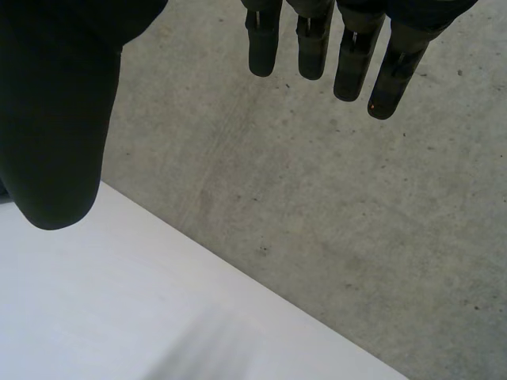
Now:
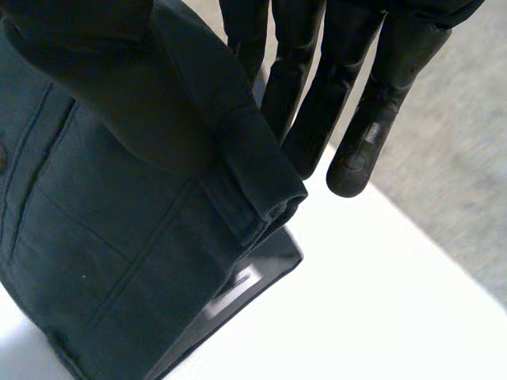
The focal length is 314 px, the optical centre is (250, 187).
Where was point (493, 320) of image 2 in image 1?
out of view
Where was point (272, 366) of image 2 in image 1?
out of view
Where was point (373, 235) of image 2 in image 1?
[268, 343]
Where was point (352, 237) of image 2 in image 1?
[244, 354]
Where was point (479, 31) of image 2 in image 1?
[307, 143]
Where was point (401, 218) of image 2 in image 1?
[295, 312]
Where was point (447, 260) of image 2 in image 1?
[346, 344]
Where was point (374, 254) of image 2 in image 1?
[271, 365]
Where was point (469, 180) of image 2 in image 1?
[340, 263]
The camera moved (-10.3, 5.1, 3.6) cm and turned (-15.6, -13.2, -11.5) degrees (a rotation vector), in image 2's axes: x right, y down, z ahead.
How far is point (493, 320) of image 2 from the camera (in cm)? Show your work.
In image 1: out of view, so can't triangulate
Depth by eye: about 60.4 cm
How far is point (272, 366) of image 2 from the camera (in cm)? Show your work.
In image 1: out of view, so can't triangulate
Depth by eye: about 37.1 cm
